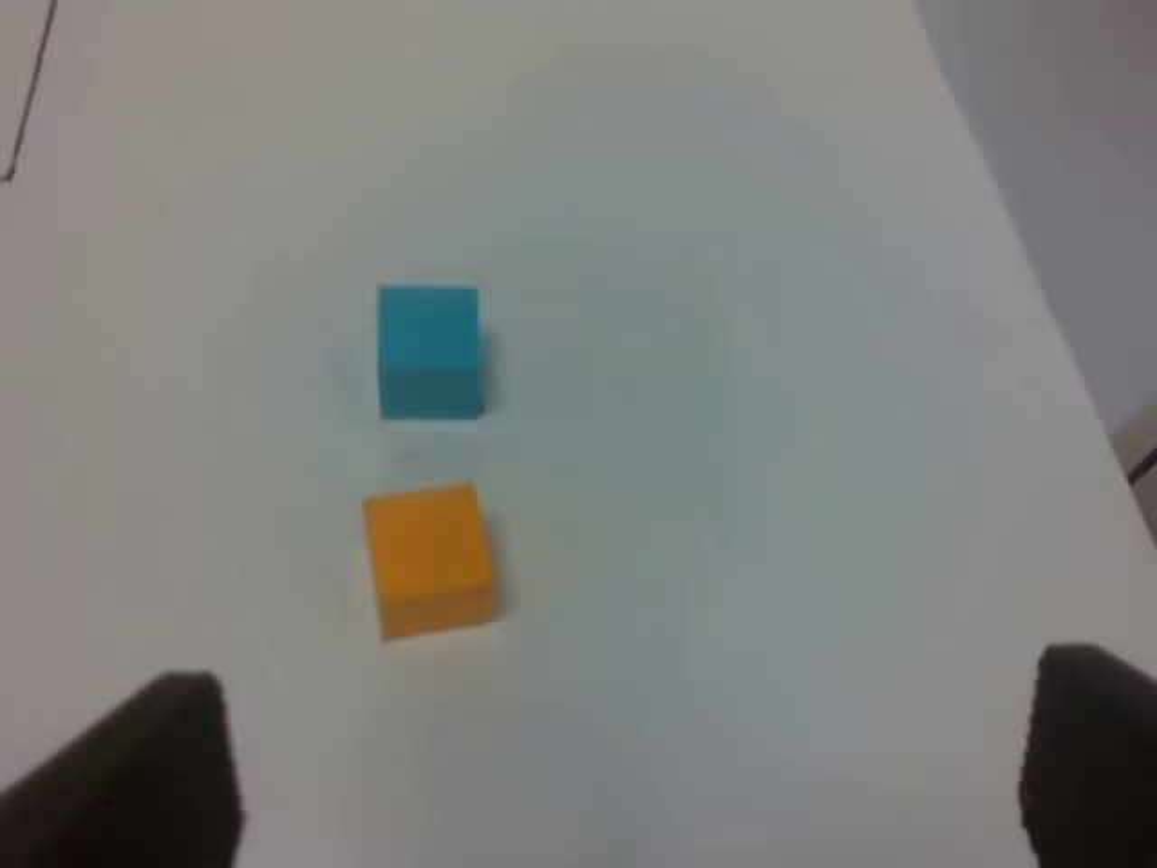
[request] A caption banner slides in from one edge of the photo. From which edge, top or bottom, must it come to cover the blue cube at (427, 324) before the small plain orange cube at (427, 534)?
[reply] top
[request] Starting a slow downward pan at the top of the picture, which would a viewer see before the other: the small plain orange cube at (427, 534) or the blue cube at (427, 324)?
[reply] the blue cube
